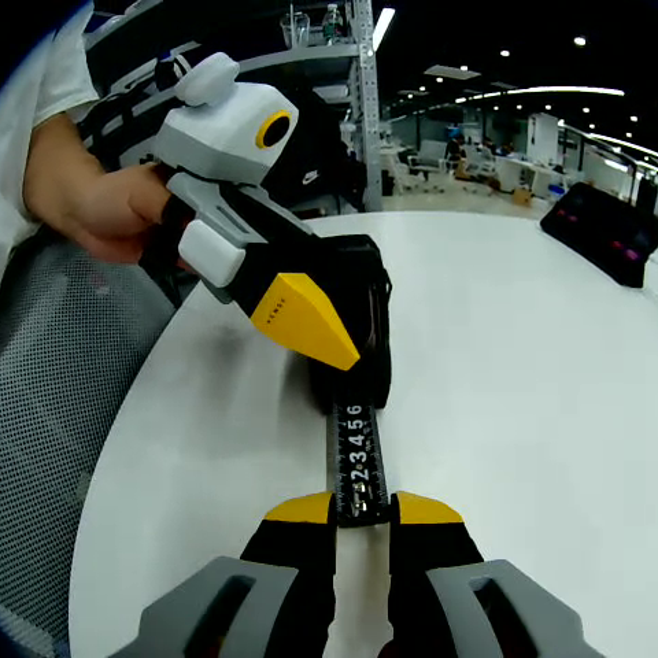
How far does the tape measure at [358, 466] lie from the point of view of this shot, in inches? Depth: 4.8 in.
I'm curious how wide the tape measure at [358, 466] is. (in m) It measures about 0.022 m.
